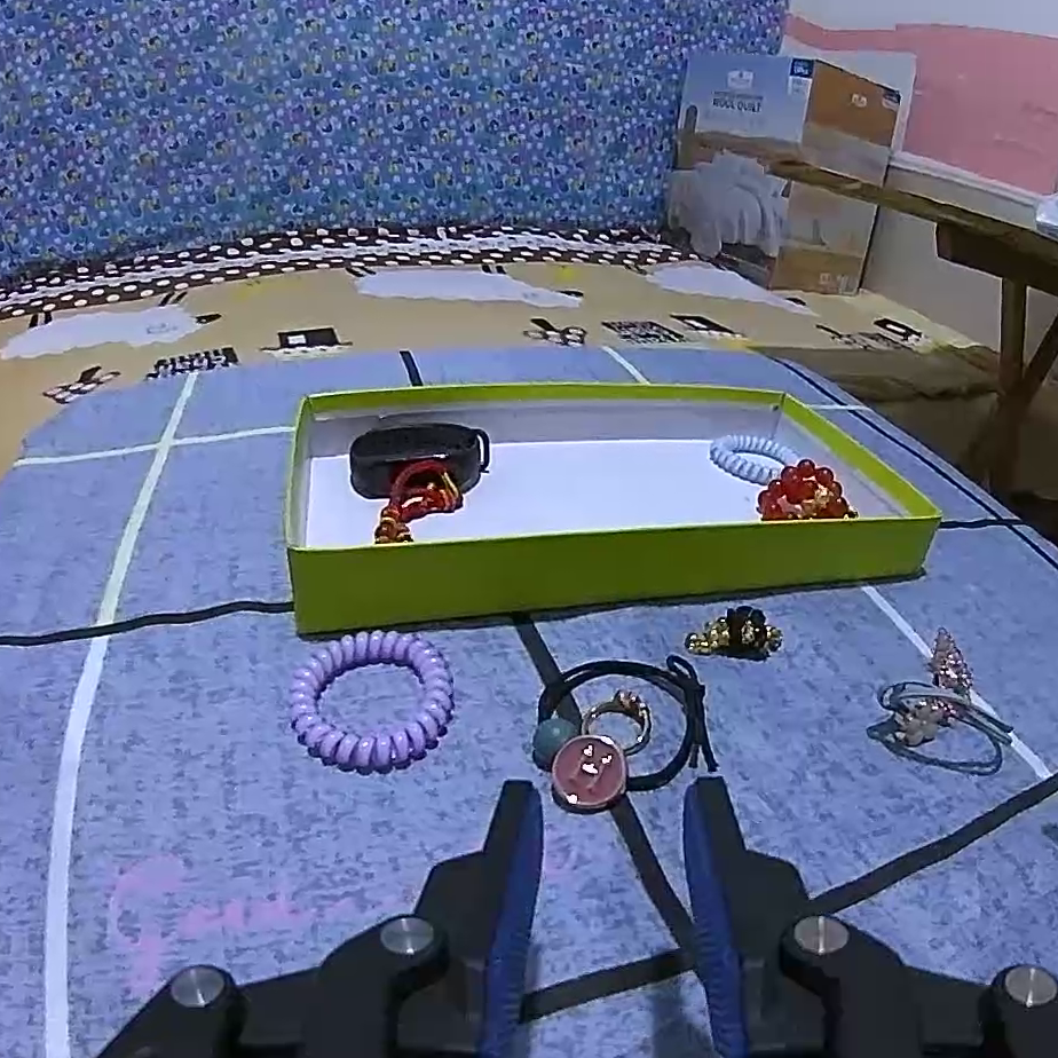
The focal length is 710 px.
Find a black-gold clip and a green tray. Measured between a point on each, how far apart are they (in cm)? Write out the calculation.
Black-gold clip: pixel (734, 632), depth ≈ 25.1 cm
Green tray: pixel (608, 575), depth ≈ 25.5 cm
Difference in the image plane ≈ 5.0 cm
Depth difference = 25.5 - 25.1 = 0.4 cm
Distance = √(difference in the image plane² + depth difference²) = √(5.0² + 0.4²) = 5.0 cm
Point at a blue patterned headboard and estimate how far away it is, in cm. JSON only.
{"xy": [333, 117], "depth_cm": 105.4}
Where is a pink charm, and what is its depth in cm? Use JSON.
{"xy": [587, 774], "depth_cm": 19.0}
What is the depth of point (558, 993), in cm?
14.2
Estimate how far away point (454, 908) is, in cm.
8.5
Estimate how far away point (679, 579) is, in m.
0.27
